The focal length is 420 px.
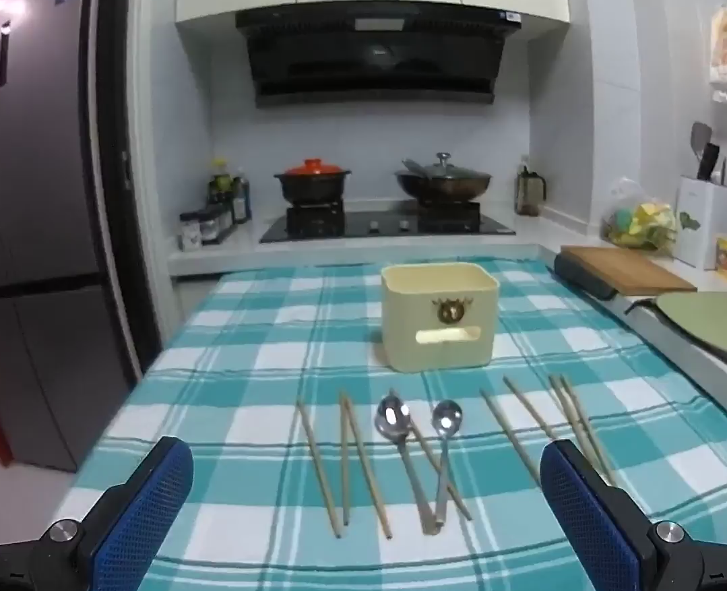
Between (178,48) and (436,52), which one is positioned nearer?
(178,48)

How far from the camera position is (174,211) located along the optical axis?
1.107 meters

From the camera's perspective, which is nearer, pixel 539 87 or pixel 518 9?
pixel 518 9

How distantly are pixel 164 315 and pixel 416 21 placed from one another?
1179 millimetres

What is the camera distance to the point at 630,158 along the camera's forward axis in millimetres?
1096

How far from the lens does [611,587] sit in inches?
2.33

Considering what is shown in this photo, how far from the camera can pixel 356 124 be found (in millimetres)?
1515

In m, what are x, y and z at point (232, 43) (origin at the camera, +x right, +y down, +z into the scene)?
(-0.515, -1.013, 1.384)

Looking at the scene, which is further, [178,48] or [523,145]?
[523,145]

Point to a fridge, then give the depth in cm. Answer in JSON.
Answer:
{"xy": [17, 201], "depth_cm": 90.8}

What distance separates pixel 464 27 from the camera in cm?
115.9

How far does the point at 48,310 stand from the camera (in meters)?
0.994

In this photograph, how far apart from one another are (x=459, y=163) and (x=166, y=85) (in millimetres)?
1106

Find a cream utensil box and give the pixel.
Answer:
(440, 316)

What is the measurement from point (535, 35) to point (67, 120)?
1.602 metres

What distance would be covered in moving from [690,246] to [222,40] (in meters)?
1.717

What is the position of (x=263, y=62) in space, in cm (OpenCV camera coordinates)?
(-33.8, -79.9, 123.2)

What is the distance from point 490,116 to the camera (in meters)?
1.524

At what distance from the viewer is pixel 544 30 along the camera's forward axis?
1203mm
